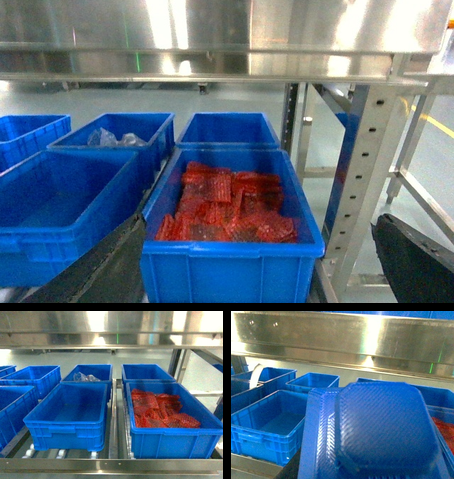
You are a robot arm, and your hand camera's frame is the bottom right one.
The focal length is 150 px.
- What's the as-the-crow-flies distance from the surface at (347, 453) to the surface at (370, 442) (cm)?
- 1.1 cm
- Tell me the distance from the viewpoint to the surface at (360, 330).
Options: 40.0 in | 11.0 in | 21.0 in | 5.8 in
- 11.0 in
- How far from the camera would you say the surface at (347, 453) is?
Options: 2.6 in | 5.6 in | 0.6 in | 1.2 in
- 2.6 in
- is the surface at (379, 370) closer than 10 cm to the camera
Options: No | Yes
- No
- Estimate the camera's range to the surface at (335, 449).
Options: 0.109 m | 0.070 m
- 0.070 m
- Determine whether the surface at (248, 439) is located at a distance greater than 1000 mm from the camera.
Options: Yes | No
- No
